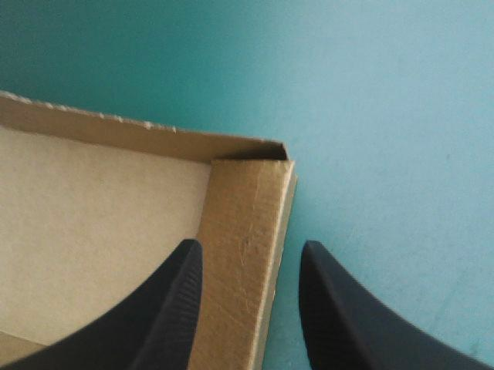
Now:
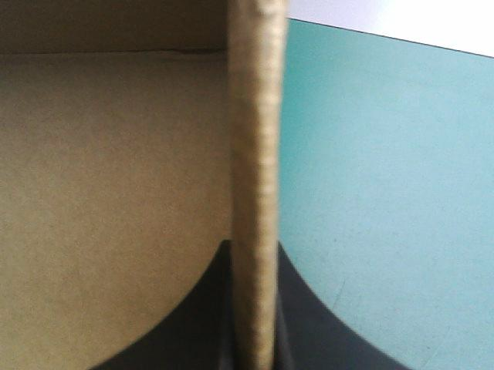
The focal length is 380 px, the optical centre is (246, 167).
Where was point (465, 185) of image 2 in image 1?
[368, 73]
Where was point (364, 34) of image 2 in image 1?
out of view
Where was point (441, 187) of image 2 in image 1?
[342, 79]
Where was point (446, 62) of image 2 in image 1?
out of view
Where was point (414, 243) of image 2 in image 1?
[313, 147]
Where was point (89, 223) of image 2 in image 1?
out of view
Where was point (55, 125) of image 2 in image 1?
out of view
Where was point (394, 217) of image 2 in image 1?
[291, 122]
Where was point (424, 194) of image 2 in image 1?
[323, 90]
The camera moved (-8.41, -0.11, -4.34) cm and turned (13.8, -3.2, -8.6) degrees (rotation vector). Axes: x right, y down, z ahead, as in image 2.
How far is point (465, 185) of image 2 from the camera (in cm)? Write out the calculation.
Match in image 1: (368, 73)
Lens distortion: small
Without the rotation = (368, 73) rotated by (-13.8, 3.2, 8.6) degrees = (395, 186)
Disparity in x = 395 - 465 = -70 px
Pixels from centre = 395 - 246 = 149 px
Depth = (focal length * move right - pixels from centre * move ahead) / disparity = (380 * (-8.41) - 149 * (-4.34)) / (-70) = (-3195.8 - (-646.66)) / (-70) = -2549.14 / (-70) = 36.4 cm
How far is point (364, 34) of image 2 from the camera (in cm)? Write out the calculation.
Match in image 1: out of view, so can't triangulate
Estimated depth: about 46.0 cm
